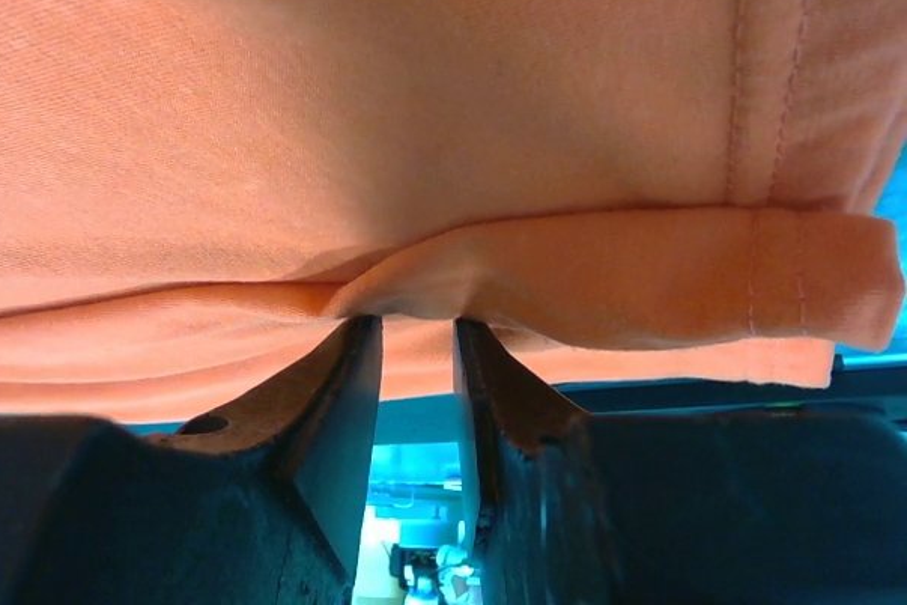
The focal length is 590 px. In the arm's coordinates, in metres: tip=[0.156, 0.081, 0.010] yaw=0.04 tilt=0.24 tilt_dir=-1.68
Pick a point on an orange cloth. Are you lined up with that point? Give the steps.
Orange cloth: at (594, 119)
Where the gripper would land: (416, 314)
Offset right in the image ≈ 0.028 m
Offset up in the image ≈ 0.072 m
Image right, in the arm's axes = (cos(yaw), sin(yaw)) = (cos(0.04), sin(0.04)) = (0.999, 0.040)
Image up, in the arm's axes = (-sin(yaw), cos(yaw)) = (-0.040, 0.999)
Move = offset right * image right + offset up * image up = 0.028 * (0.999, 0.040) + 0.072 * (-0.040, 0.999) = (0.025, 0.073) m
New position = tip + move = (0.156, 0.081) + (0.025, 0.073) = (0.181, 0.154) m
Length of the move = sqrt(0.025^2 + 0.073^2) = 0.077 m
Lined up (within 0.02 m)? 0.077 >= 0.02, so no
